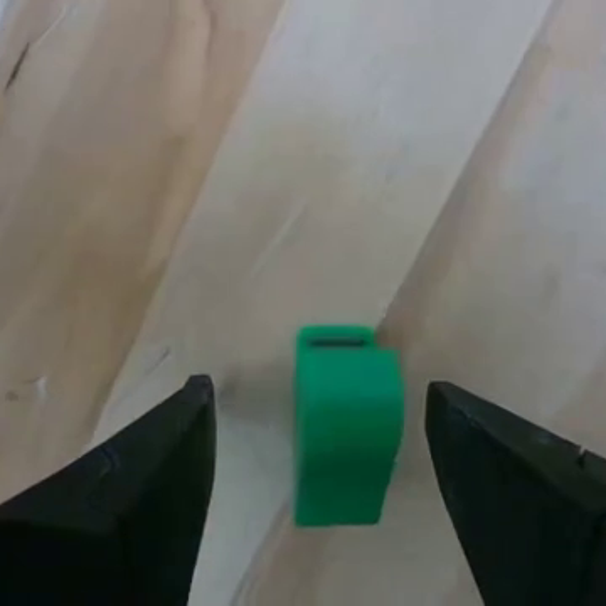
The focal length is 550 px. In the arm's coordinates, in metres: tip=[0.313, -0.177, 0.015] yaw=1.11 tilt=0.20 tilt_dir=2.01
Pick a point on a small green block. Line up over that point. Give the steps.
Small green block: pixel (345, 419)
Spot straight below the gripper: (324, 403)
Gap right in the image ~ 0.002 m
Gap up in the image ~ 0.001 m
Image right, in the arm's axes = (cos(yaw), sin(yaw)) = (cos(1.11), sin(1.11)) = (0.445, 0.896)
Image up, in the arm's axes = (-sin(yaw), cos(yaw)) = (-0.896, 0.445)
Move = gap right * image right + gap up * image up = 0.002 * (0.445, 0.896) + 0.001 * (-0.896, 0.445) = (0.000, 0.002) m
Target = tip + move = (0.313, -0.177) + (0.000, 0.002) = (0.313, -0.175) m
Distance to move = sqrt(0.000**2 + 0.002**2) = 0.002 m
Lined up before moving (within 0.02 m)? 0.002 < 0.02, so yes
